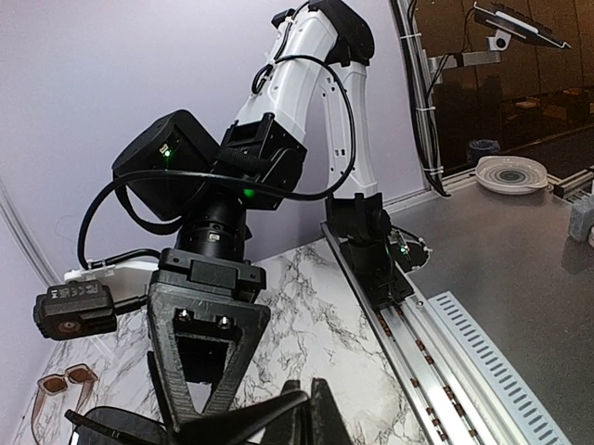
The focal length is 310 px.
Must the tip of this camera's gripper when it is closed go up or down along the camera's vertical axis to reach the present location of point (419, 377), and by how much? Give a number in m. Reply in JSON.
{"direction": "down", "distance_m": 0.123}

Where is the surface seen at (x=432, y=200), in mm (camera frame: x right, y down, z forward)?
(292, -64, 667)

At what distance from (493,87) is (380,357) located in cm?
280.5

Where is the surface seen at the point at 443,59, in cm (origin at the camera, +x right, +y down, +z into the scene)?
(30.2, -36.5, 56.2)

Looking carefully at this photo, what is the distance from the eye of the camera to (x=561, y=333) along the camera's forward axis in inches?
11.43

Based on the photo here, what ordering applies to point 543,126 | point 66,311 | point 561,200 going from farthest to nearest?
point 543,126, point 561,200, point 66,311

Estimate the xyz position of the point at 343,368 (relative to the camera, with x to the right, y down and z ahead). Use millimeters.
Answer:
(52, 177, 370)

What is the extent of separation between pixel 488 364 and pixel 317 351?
226mm

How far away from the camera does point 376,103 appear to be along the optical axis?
24.29 inches

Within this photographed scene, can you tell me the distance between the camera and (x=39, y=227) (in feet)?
1.980

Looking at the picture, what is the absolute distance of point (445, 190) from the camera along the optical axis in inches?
27.05

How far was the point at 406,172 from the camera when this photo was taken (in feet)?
2.285

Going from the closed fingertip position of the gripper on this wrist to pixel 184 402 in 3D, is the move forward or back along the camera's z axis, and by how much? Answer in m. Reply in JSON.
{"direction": "forward", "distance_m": 0.030}

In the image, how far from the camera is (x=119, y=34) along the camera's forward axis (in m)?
0.470

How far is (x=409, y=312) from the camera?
0.422 metres

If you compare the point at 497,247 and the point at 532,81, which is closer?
the point at 497,247

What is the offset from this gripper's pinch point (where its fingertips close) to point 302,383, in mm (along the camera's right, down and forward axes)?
(-2, 144, 275)

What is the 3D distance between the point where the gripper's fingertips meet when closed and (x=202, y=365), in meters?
0.105

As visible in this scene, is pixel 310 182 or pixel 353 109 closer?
pixel 353 109

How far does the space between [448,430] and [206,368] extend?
26.0cm

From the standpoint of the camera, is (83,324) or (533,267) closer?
(83,324)

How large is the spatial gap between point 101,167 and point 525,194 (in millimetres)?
932

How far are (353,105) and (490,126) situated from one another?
2656 mm

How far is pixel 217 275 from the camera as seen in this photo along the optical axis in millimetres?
167

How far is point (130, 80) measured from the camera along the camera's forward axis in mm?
517

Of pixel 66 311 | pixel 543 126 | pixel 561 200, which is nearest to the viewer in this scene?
pixel 66 311

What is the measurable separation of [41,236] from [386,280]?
0.819 metres
